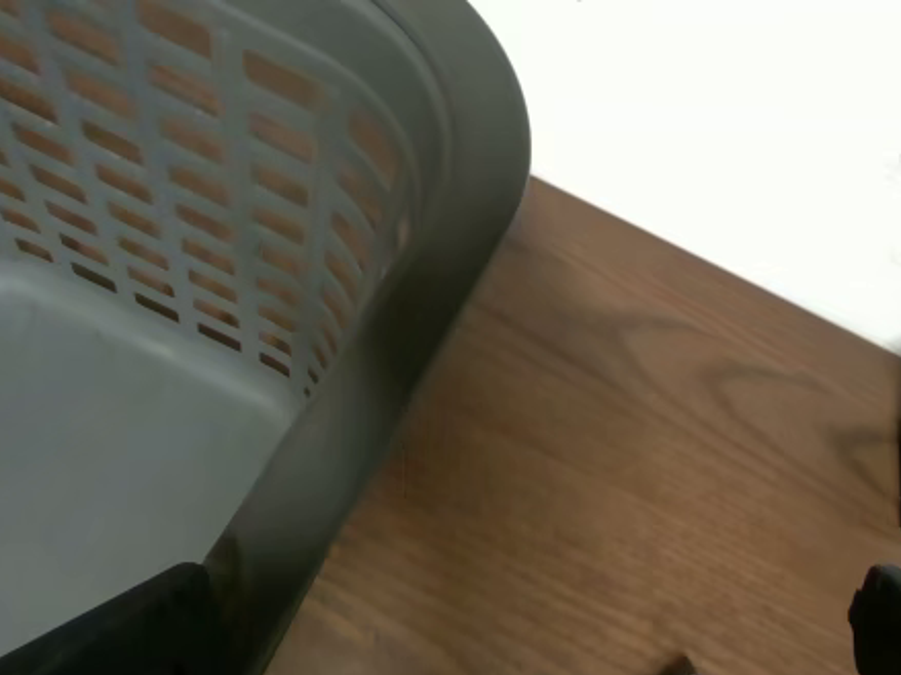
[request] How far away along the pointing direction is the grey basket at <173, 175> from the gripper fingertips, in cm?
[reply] 19.9 cm forward.
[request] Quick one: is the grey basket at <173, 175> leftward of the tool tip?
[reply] yep
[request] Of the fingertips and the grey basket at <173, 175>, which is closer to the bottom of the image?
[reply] The fingertips.
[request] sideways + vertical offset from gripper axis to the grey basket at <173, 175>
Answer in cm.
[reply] 14.0 cm left / 2.6 cm up.
